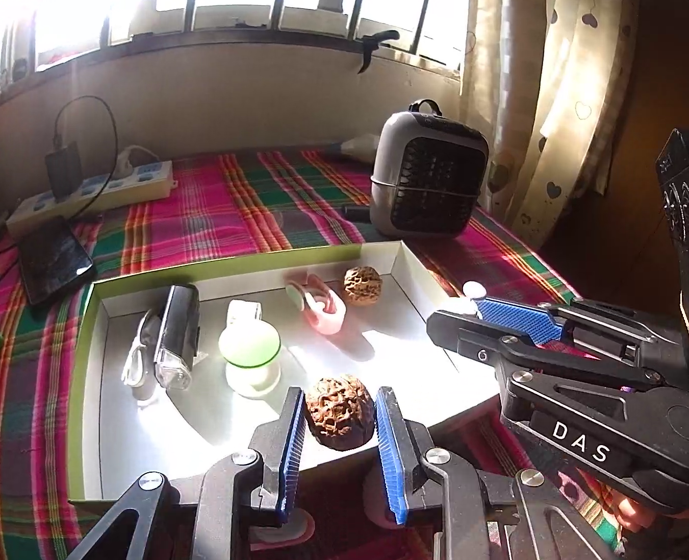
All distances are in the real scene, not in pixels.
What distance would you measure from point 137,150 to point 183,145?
9.8 cm

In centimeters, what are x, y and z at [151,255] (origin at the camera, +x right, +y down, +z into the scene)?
(-17.4, -2.7, 24.6)

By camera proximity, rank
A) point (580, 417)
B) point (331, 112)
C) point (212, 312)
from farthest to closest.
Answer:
1. point (331, 112)
2. point (212, 312)
3. point (580, 417)

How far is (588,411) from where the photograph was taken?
0.202ft

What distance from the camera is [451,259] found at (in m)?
0.32

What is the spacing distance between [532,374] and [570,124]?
882 mm

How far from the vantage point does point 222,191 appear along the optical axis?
362mm

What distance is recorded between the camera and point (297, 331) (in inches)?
8.29

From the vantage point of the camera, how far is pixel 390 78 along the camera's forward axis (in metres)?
0.52

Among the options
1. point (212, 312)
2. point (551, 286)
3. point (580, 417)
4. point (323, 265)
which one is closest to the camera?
point (580, 417)

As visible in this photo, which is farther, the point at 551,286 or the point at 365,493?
the point at 551,286

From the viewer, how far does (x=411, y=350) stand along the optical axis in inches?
8.46

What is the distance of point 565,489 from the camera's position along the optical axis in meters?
0.14

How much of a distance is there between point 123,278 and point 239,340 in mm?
100

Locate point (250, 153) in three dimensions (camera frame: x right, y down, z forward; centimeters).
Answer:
(-15.4, -21.3, 48.0)

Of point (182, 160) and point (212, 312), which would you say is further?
point (182, 160)

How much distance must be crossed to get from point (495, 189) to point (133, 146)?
55.9 cm

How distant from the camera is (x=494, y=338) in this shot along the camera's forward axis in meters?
0.12

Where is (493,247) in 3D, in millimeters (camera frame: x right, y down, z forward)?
(190, -45, 370)

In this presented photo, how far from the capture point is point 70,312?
18.2 cm

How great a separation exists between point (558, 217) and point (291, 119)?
78.0 cm

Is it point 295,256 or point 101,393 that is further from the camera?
point 295,256

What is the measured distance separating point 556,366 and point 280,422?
0.10 m
